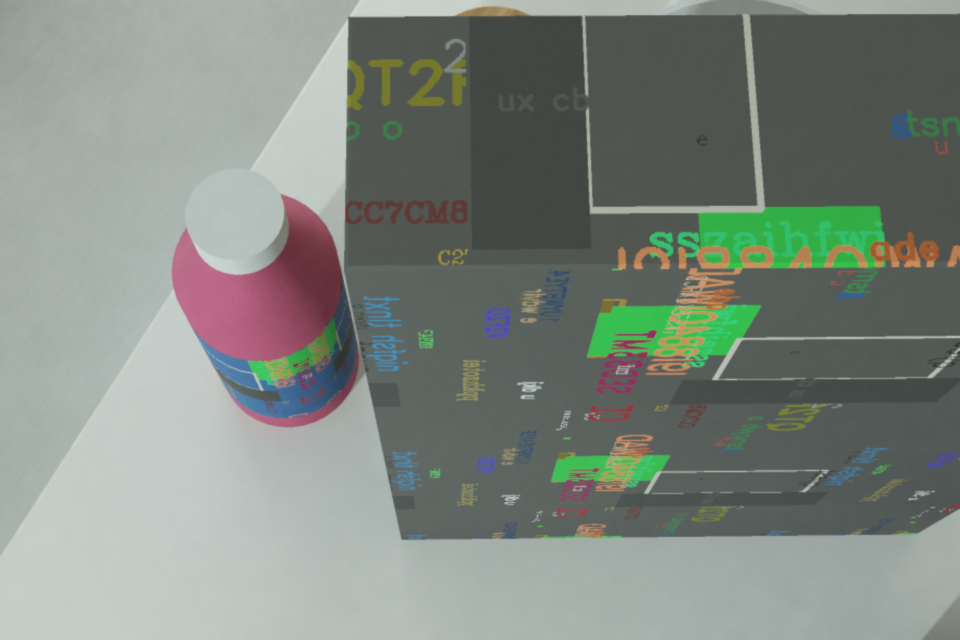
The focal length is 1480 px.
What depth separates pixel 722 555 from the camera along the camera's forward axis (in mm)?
577

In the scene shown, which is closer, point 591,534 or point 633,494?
point 633,494

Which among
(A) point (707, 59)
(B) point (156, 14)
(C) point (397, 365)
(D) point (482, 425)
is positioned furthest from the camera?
(B) point (156, 14)

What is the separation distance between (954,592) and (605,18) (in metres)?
0.356

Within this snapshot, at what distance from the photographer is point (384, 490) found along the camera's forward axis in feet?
1.913

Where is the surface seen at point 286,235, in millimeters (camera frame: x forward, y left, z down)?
(460, 60, -26)

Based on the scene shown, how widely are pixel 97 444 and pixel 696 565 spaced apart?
9.48 inches

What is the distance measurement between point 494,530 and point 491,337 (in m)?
0.243

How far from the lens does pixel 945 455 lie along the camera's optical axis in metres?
0.447

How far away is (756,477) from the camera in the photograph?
47.3 cm

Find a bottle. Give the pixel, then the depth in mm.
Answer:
(266, 299), 472 mm

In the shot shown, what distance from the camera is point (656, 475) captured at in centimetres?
46.9

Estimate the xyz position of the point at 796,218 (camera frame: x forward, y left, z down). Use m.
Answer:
(0.290, -0.062, -0.020)

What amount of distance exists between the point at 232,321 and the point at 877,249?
0.813 ft

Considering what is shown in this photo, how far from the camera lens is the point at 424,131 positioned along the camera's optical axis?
11.59 inches

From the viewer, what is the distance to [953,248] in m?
0.288

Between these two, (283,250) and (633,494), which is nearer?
(283,250)

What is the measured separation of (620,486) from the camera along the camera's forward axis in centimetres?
48.4
